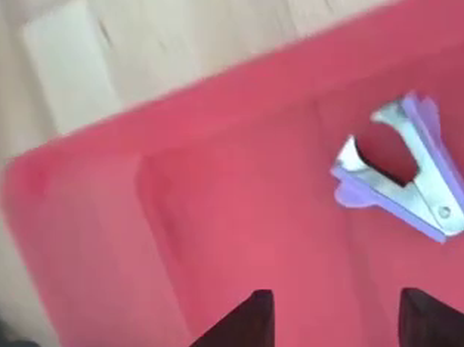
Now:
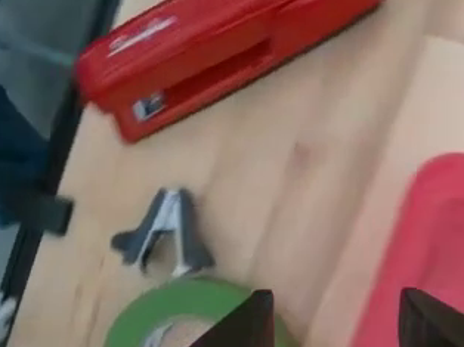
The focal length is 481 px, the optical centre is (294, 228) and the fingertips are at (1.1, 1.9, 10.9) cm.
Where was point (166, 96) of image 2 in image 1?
out of view
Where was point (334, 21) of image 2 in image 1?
out of view
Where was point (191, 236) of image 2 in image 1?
[2, 344]
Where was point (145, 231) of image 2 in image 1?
out of view
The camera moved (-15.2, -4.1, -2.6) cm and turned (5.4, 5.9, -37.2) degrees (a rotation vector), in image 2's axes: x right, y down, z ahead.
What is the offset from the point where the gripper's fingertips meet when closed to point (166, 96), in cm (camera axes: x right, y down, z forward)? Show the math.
Match in image 1: out of view, so can't triangulate
Depth by eye ≈ 28.9 cm
Right of the camera = (x - centre x) × depth / focal length = (166 - 294) × 28.9 / 481 = -7.7 cm
Down from the camera = (y - centre y) × depth / focal length = (96 - 228) × 28.9 / 481 = -7.9 cm
From the fingertips = (right, down, depth) - fingertips = (-7.7, -7.9, 28.9) - (1.1, 1.9, 10.9) = (-8.8, -9.8, 18.0) cm
Would closing now pinch that exact spot? no
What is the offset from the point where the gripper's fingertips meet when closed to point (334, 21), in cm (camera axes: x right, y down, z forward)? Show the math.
Match in image 1: out of view, so can't triangulate
Depth by eye ≈ 25.6 cm
Right of the camera = (x - centre x) × depth / focal length = (334 - 294) × 25.6 / 481 = 2.1 cm
Down from the camera = (y - centre y) × depth / focal length = (21 - 228) × 25.6 / 481 = -11.0 cm
From the fingertips = (right, down, depth) - fingertips = (2.1, -11.0, 25.6) - (1.1, 1.9, 10.9) = (1.0, -12.9, 14.7) cm
Would closing now pinch that exact spot? no
